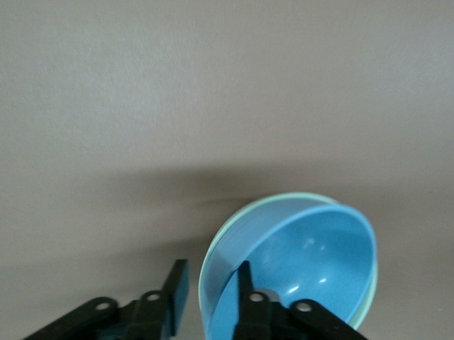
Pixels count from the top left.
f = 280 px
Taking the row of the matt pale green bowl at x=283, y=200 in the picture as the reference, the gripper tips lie below it.
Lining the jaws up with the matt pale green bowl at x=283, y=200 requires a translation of 56 mm to the right and 33 mm up.
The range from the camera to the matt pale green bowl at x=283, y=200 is 233 mm.
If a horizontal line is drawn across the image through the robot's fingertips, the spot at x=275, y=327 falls below it.
